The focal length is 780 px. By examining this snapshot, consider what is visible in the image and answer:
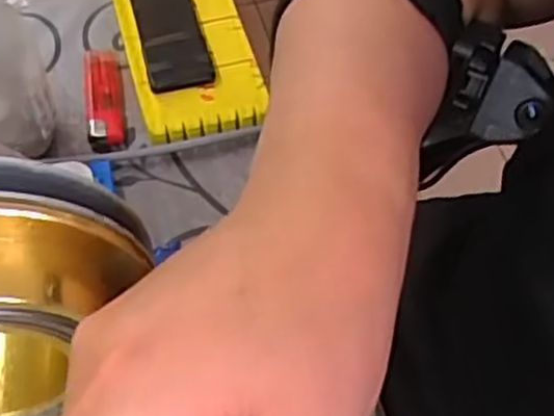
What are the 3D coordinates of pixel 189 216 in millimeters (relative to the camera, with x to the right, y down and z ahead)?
(-50, 5, 440)

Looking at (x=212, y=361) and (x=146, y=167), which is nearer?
(x=212, y=361)

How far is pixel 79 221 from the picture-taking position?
22.0cm

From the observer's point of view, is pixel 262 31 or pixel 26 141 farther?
pixel 262 31

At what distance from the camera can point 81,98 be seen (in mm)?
503

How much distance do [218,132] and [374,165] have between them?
26.0cm

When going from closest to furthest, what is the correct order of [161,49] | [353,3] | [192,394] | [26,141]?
[192,394] → [353,3] → [26,141] → [161,49]

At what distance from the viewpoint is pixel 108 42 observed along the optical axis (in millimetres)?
530

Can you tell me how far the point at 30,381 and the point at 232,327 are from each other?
0.374ft

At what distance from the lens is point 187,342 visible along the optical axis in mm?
178

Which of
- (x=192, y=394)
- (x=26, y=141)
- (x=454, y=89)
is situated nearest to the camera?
(x=192, y=394)

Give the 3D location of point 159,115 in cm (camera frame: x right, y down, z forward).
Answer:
(-7.3, -5.7, 47.8)

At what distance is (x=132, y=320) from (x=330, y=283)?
0.050 meters

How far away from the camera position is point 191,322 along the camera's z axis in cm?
18.2

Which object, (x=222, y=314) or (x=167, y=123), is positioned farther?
(x=167, y=123)

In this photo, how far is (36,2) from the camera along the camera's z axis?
0.546 meters

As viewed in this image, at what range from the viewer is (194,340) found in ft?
0.586

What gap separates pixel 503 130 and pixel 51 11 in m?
0.355

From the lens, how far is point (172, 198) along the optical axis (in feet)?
1.475

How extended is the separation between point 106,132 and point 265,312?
1.023 ft

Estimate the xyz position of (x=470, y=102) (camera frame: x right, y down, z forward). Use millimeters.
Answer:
(76, -42, 319)

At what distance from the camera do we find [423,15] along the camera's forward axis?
29.7cm

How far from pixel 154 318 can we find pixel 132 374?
15 mm
